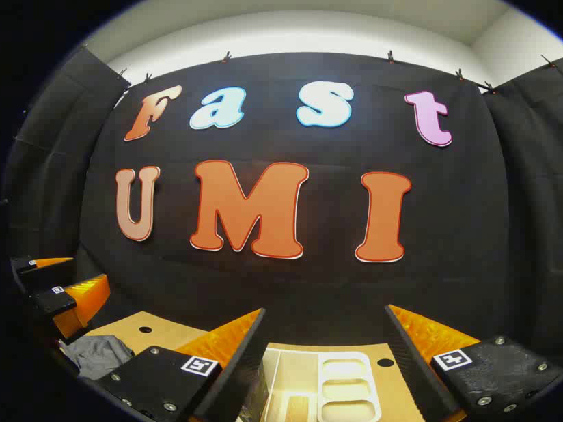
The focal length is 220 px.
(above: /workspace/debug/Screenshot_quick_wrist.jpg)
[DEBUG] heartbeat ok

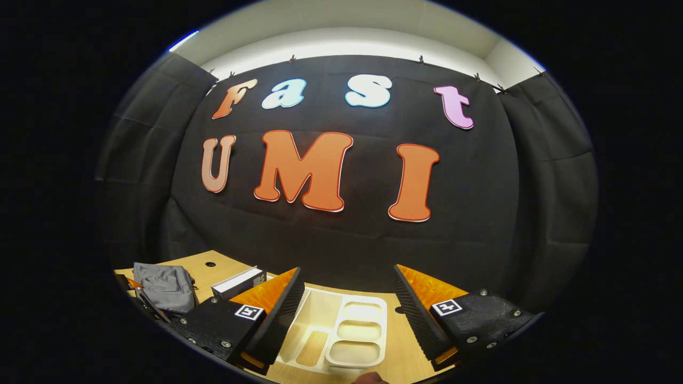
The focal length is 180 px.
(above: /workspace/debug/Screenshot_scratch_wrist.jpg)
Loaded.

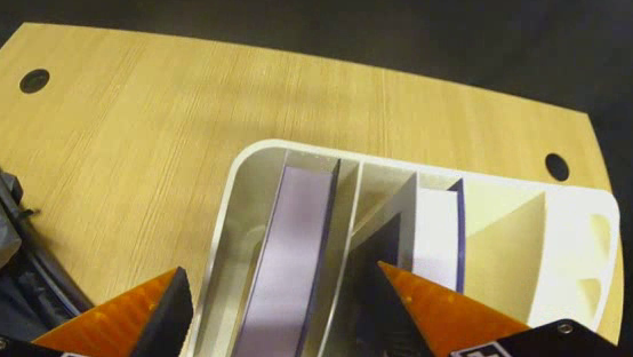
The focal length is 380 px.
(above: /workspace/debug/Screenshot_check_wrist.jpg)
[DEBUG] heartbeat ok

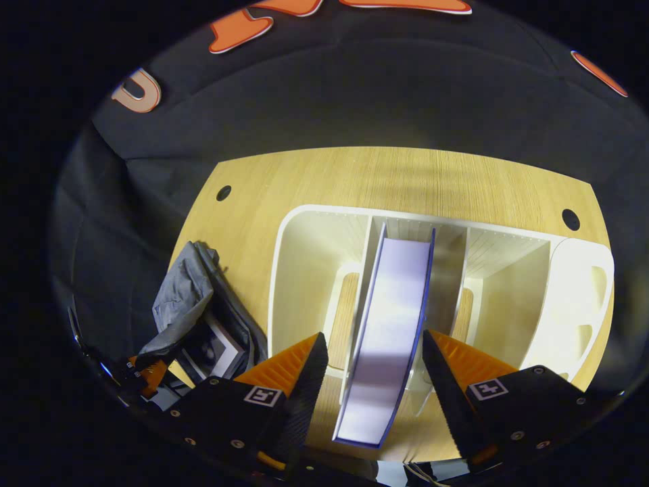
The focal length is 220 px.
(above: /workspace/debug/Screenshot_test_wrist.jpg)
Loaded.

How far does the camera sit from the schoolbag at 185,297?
The schoolbag at 185,297 has a depth from the camera of 0.391 metres.
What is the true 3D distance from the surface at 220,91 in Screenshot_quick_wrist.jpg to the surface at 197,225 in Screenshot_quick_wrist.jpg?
A straight line from the surface at 220,91 in Screenshot_quick_wrist.jpg to the surface at 197,225 in Screenshot_quick_wrist.jpg would be 0.576 metres long.
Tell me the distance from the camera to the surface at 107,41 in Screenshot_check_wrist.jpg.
From the lens, the surface at 107,41 in Screenshot_check_wrist.jpg is about 0.509 metres away.
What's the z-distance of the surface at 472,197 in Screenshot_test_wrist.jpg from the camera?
The distance from the camera to the surface at 472,197 in Screenshot_test_wrist.jpg comes out to 0.319 metres.
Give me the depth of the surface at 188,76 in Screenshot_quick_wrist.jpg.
Along the camera's viewing axis, the surface at 188,76 in Screenshot_quick_wrist.jpg is 0.747 metres out.
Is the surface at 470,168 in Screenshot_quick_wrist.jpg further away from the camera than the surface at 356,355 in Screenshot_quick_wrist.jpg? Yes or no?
Yes.
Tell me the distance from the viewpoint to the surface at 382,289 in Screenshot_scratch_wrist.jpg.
The distance from the camera to the surface at 382,289 in Screenshot_scratch_wrist.jpg is 0.595 metres.
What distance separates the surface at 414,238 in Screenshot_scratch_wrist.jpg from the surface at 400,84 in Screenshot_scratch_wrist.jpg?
Going straight from the surface at 414,238 in Screenshot_scratch_wrist.jpg to the surface at 400,84 in Screenshot_scratch_wrist.jpg covers 0.704 metres.
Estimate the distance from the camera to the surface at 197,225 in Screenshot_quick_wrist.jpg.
The range from the camera to the surface at 197,225 in Screenshot_quick_wrist.jpg is 0.672 metres.
